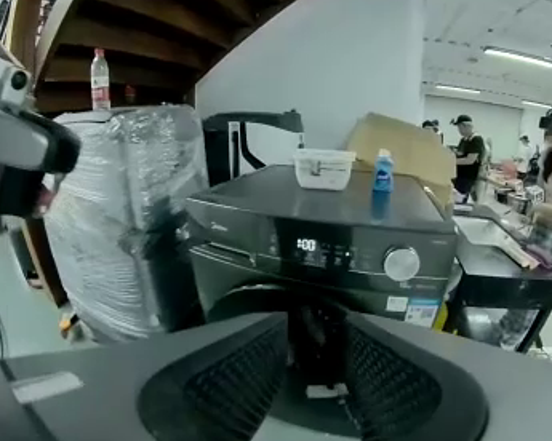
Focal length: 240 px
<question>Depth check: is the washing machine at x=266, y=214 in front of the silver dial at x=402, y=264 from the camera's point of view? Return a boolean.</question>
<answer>false</answer>
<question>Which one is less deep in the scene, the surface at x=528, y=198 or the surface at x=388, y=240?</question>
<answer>surface at x=388, y=240</answer>
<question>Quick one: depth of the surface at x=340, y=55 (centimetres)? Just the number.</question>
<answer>143.3</answer>
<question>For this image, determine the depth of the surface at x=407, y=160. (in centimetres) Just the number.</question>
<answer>102.1</answer>
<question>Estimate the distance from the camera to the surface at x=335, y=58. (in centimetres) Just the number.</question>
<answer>145.2</answer>
